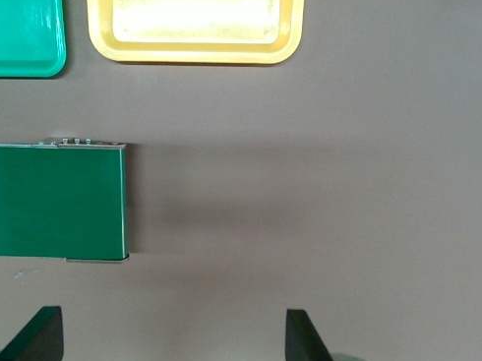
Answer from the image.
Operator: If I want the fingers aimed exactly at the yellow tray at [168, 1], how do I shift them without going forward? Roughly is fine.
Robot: Left 3 cm, up 25 cm.
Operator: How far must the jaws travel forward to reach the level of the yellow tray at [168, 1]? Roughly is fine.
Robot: 35 cm.
